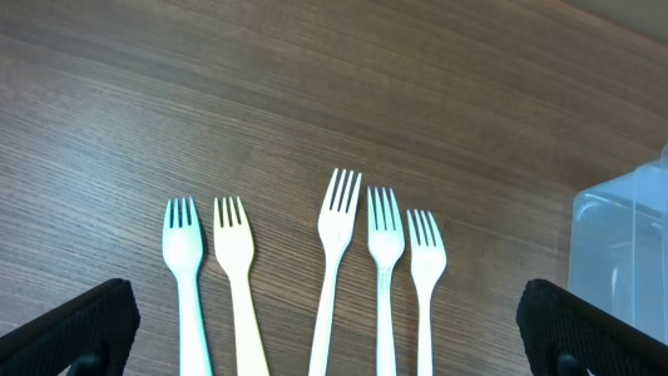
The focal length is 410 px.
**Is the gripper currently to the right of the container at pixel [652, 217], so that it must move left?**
No.

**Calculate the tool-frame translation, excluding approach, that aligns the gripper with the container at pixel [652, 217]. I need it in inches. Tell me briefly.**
The gripper should go 8.5 inches right and 3.3 inches down.

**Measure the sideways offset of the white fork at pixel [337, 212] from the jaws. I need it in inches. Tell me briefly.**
0.2 inches right, more or less.

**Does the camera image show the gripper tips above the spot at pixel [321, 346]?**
Yes.

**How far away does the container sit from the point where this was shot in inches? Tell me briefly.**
Somewhere near 10.7 inches.

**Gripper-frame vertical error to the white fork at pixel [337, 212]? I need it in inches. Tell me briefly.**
It's 4.0 inches down in the gripper's frame.

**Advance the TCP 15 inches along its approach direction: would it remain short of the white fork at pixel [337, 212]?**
No.

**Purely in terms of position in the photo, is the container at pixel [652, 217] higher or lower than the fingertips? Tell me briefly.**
The container at pixel [652, 217] is higher in the photo.

